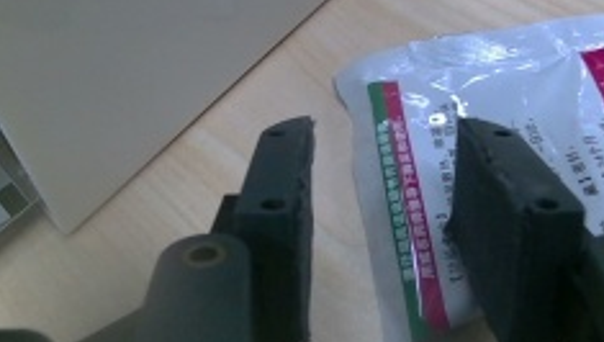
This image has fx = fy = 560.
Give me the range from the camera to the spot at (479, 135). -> 8.6 cm
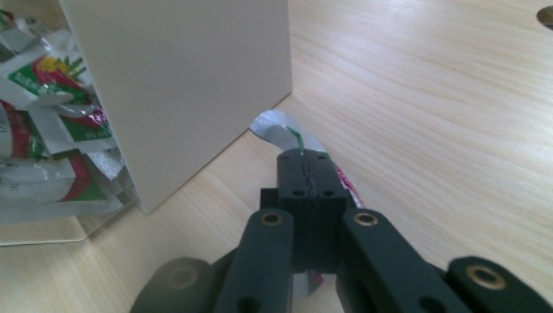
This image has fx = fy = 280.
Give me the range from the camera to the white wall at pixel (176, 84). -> 12.8 cm
